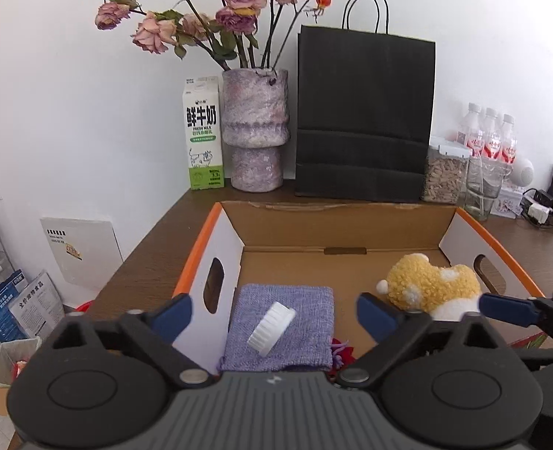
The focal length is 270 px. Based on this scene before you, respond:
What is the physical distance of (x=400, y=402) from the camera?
4.6cm

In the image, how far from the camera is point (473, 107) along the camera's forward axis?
46.0 centimetres

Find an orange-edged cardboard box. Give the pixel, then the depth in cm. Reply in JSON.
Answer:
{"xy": [208, 236], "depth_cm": 26.9}

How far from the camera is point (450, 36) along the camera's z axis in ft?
1.369

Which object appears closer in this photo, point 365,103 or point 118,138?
point 365,103

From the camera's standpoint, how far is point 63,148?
654mm

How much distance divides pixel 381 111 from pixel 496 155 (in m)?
0.346

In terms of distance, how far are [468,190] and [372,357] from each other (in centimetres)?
54.5

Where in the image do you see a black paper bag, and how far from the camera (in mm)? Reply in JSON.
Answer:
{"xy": [366, 122], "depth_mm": 455}

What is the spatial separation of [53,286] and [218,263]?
1.289m

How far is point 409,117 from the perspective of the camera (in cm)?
43.2

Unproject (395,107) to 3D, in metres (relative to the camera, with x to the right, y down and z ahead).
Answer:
(0.216, -0.213, 0.431)

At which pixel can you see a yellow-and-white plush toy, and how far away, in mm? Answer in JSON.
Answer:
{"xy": [432, 287], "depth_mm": 225}

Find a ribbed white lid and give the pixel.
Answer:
[272, 328]

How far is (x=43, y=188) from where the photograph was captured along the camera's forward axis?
0.737 metres

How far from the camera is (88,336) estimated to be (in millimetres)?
68

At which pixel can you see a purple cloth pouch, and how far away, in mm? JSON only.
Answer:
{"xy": [307, 306], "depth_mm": 251}

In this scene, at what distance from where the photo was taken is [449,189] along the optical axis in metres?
0.493

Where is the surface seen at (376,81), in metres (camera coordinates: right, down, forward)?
(0.179, -0.256, 0.420)

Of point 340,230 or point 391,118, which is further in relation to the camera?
point 391,118

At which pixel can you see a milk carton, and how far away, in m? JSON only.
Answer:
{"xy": [204, 137], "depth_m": 0.516}

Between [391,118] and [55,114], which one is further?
[55,114]

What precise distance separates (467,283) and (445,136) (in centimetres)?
47.6
